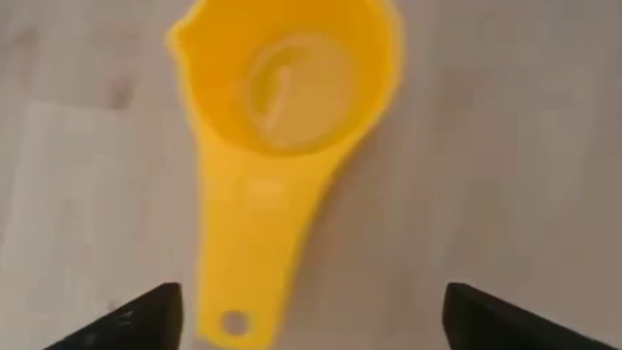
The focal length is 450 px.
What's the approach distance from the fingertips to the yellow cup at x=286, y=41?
Approximately 9 cm.

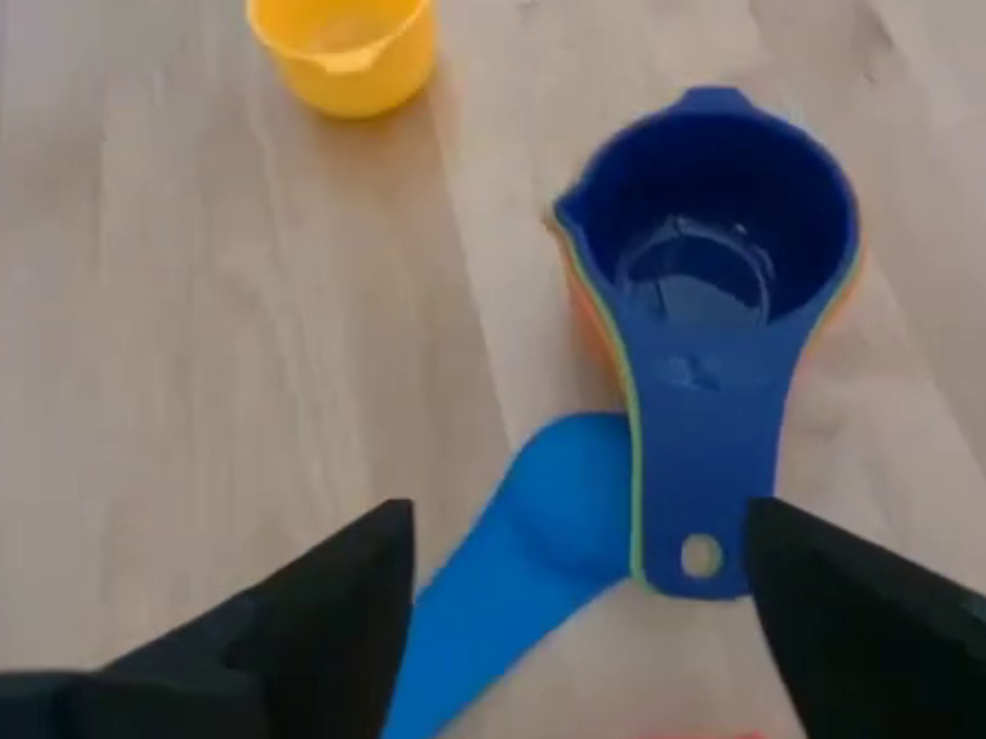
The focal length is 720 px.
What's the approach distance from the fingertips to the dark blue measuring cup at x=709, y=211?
Approximately 14 cm.

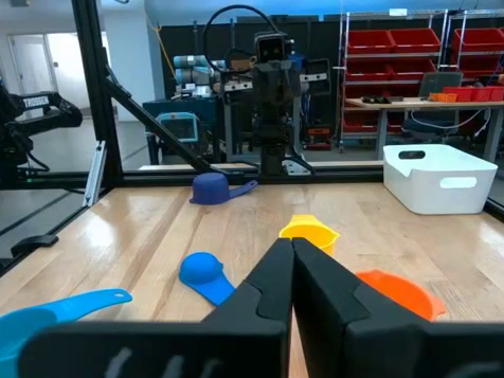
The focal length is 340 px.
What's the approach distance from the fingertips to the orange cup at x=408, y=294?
Approximately 16 cm.

